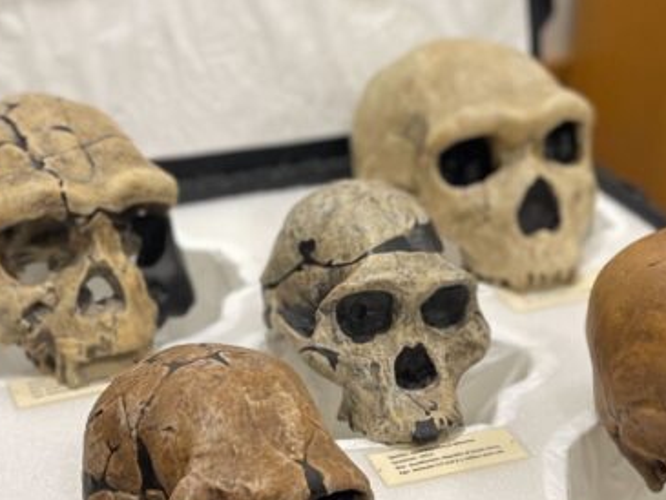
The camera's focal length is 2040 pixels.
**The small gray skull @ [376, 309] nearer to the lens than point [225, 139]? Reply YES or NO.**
YES.

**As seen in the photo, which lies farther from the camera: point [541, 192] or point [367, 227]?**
point [541, 192]

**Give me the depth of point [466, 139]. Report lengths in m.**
1.29

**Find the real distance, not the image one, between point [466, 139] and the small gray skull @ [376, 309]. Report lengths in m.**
0.21

